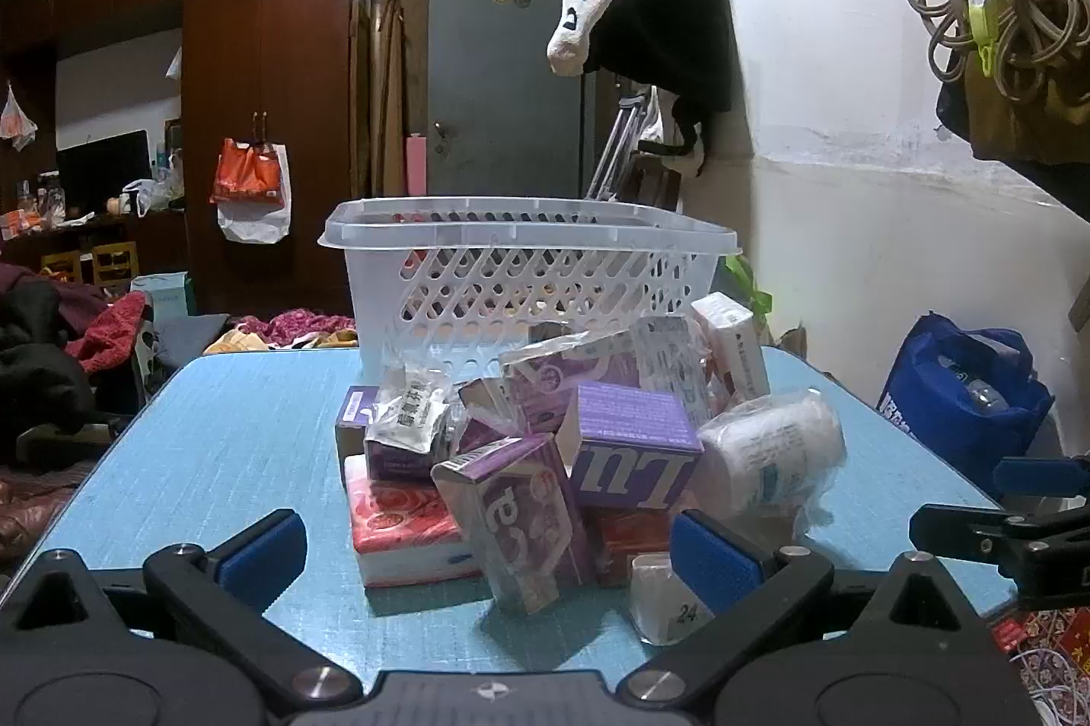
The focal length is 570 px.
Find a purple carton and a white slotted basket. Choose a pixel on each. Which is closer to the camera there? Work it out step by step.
Purple carton: at (526, 523), depth ≈ 21.7 cm
White slotted basket: at (526, 280), depth ≈ 35.5 cm
Compare the depths: 21.7 < 35.5
Answer: purple carton
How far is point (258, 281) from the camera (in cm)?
240.4
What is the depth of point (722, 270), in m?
0.91
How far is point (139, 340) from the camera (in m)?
0.94
